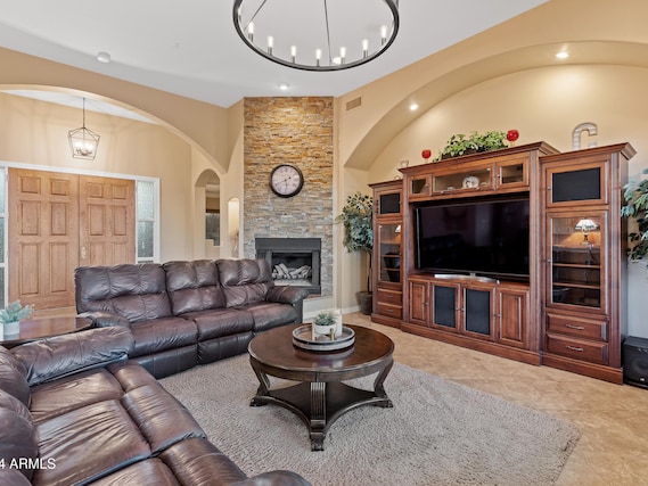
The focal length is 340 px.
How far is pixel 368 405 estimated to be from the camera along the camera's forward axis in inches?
97.0

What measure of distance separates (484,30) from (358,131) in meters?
2.07

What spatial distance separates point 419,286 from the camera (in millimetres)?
4411

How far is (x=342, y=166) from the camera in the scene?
5524 mm

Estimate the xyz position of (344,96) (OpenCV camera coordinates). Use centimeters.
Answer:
(33, -233, 539)

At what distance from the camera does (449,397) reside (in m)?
2.65

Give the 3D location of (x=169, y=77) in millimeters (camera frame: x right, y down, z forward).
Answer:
(-2179, -2331, 4903)

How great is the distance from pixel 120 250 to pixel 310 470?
5.98 meters

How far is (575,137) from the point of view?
3.45 m

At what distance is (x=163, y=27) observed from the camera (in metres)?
3.74

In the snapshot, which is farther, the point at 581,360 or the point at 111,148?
the point at 111,148

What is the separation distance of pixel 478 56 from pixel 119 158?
6.08m

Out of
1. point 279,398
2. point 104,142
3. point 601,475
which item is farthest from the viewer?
point 104,142

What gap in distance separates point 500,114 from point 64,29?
5023 mm

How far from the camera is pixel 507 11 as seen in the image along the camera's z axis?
330 cm

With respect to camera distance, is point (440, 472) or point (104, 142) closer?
point (440, 472)

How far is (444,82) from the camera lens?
423cm

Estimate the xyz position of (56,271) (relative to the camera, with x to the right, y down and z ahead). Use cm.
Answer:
(-442, 47, 584)

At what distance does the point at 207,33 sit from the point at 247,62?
677mm

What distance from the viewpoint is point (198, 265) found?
409cm

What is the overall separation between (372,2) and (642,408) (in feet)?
13.4

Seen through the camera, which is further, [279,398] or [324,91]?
[324,91]

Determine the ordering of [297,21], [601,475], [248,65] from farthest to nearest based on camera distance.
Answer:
[248,65]
[297,21]
[601,475]
